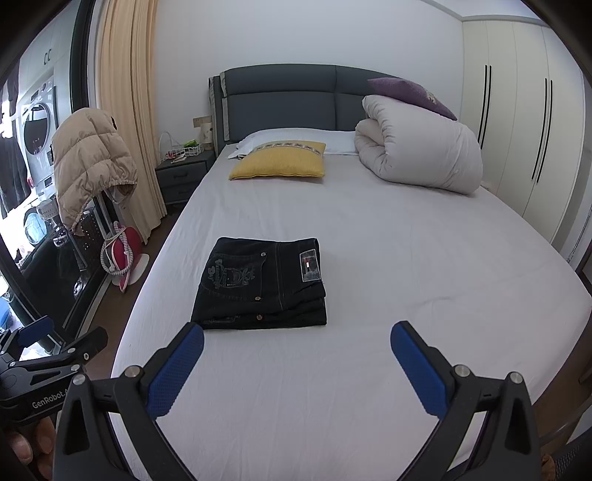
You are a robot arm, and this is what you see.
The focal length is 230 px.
what is distance of the point at 130,274 to the camera
A. 129.8 centimeters
B. 68.6 centimeters
=> A
Along the viewing direction, how far away is the point at 291,175?
A. 153.8 centimeters
B. 98.5 centimeters
C. 240.0 centimeters
D. 63.1 centimeters
=> B
Is the point at 327,154 or the point at 298,196 the nearer one?
A. the point at 298,196
B. the point at 327,154
=> A
is the point at 221,158 behind the point at 348,285 depth-wise
A. No
B. Yes
=> B
